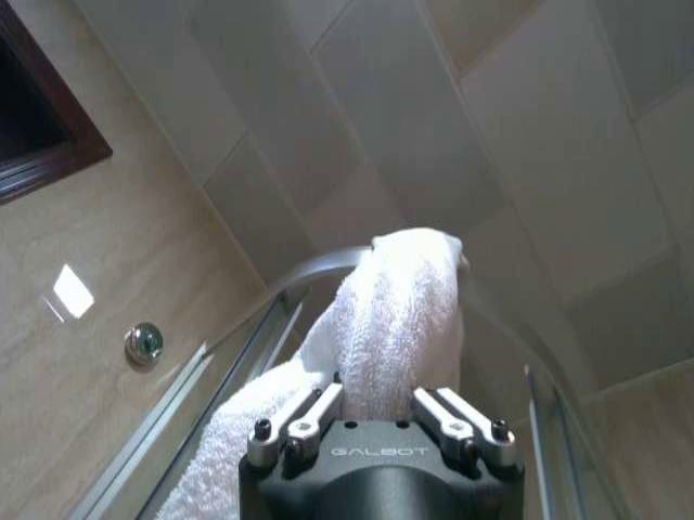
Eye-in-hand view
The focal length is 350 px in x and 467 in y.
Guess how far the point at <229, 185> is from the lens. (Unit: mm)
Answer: 1247
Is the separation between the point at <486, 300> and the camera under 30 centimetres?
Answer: no
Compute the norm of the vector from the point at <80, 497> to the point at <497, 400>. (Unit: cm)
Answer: 121.5
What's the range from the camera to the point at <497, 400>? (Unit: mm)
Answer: 1269
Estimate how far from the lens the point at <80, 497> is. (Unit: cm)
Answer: 75.1
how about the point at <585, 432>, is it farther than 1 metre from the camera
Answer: no
